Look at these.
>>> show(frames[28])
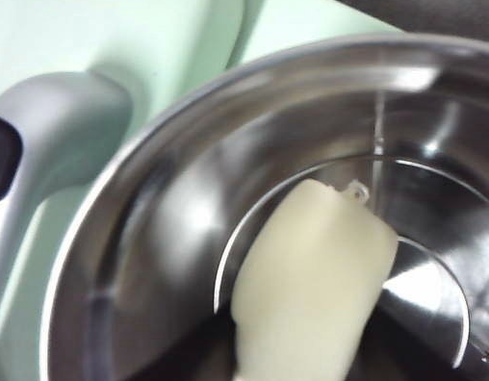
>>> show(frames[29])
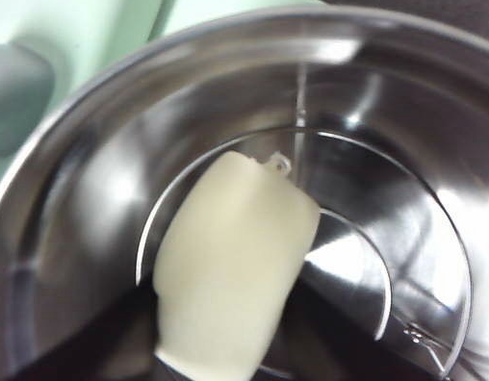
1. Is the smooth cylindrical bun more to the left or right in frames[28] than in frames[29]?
right
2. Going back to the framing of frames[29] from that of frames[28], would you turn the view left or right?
right
